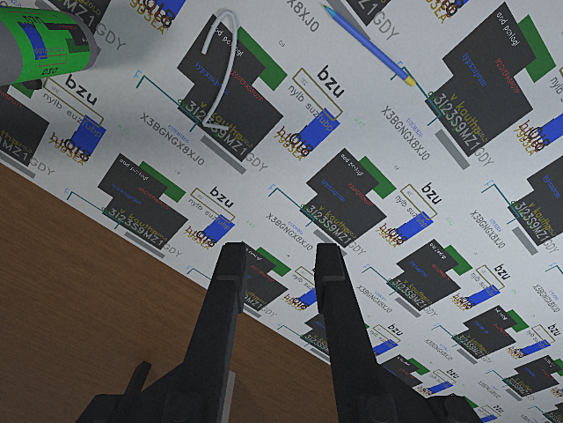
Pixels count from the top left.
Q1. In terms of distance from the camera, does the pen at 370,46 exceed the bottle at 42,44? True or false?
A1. True.

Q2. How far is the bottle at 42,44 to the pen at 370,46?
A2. 312 millimetres.

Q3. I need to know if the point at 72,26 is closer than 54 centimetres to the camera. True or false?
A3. True.

